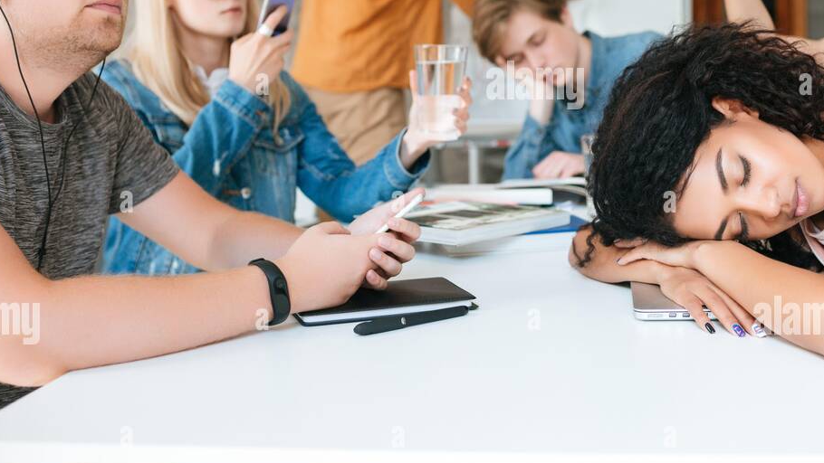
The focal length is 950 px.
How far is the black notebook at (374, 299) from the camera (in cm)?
110.2
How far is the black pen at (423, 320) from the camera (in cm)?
104.7
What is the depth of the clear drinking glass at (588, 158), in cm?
167.3
